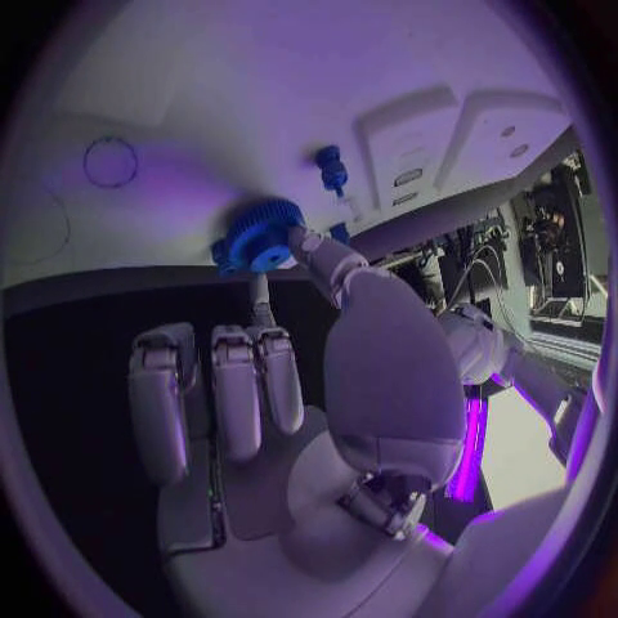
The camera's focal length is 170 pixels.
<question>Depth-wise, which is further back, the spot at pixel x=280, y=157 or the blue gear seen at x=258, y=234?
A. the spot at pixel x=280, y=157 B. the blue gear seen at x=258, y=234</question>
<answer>B</answer>
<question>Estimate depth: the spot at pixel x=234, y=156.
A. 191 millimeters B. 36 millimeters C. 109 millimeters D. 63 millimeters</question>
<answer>D</answer>
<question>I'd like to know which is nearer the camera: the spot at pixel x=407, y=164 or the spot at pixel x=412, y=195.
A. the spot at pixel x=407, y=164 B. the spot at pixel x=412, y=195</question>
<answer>A</answer>
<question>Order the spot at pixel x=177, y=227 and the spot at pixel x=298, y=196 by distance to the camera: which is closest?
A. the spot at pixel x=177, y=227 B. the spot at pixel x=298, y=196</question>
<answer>A</answer>
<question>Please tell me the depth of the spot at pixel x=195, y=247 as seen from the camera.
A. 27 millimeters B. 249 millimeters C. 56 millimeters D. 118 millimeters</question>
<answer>D</answer>
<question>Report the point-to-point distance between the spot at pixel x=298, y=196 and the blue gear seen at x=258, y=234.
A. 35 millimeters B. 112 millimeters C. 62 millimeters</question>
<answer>A</answer>
